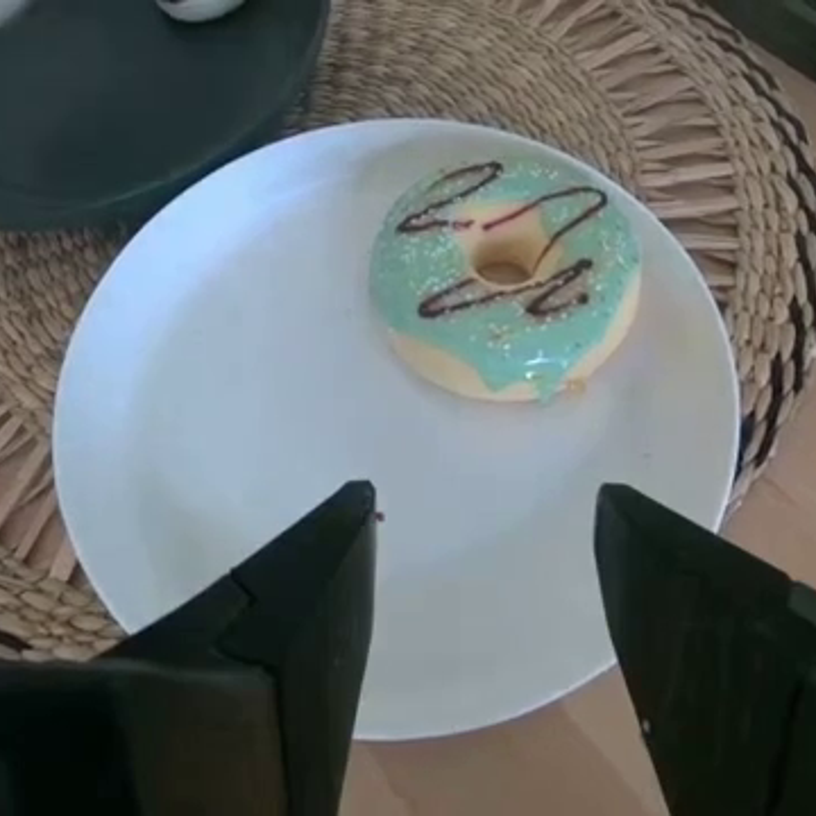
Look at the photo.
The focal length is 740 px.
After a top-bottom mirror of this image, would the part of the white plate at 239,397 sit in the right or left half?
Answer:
left
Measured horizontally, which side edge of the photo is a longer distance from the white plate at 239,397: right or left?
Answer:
right
